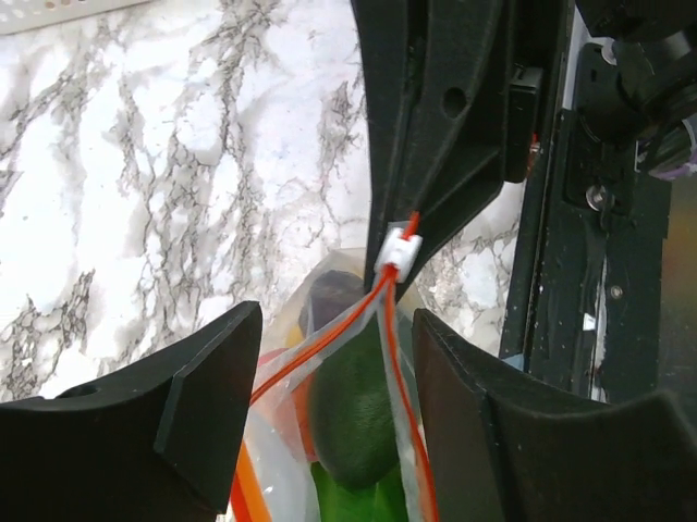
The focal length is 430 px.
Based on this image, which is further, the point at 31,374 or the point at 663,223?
the point at 663,223

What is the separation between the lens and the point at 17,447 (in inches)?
1.83

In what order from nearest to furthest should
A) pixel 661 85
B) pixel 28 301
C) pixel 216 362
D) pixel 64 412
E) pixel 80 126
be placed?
pixel 64 412 < pixel 216 362 < pixel 661 85 < pixel 28 301 < pixel 80 126

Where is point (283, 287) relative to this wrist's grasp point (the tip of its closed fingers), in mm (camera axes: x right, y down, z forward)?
(-56, 1, 242)

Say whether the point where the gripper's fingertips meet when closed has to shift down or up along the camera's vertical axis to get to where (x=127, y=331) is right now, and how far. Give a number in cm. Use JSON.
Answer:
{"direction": "down", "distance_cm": 3.8}

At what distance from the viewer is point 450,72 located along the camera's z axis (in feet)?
0.44

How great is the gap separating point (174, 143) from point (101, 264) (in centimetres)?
13.5

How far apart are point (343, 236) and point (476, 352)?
0.31 meters

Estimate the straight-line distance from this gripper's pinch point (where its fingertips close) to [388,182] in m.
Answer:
0.05

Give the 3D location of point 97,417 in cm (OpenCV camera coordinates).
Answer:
(-3.3, 2.0, 5.6)

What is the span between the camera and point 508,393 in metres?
0.08

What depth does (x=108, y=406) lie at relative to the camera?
6.1 cm

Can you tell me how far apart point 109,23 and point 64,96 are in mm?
94

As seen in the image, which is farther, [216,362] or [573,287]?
[573,287]

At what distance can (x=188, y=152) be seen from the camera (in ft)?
1.36

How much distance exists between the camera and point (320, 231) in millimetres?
407

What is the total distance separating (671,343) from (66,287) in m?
0.56

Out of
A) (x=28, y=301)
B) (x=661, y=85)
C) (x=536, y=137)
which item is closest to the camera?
(x=536, y=137)

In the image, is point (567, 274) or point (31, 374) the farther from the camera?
point (567, 274)

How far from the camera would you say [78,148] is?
40.6cm

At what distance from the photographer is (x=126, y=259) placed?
38.5 centimetres

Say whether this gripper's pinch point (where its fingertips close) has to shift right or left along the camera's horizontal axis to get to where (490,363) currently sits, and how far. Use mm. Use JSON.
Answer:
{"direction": "right", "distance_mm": 37}

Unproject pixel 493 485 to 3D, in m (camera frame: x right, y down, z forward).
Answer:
(0.021, 0.032, 0.062)

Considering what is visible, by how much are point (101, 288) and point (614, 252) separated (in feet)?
1.61

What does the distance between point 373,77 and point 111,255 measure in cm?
33.1

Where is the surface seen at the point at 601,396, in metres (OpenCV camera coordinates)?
(0.231, 0.121, 0.391)

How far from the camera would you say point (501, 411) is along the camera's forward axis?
6.4 centimetres
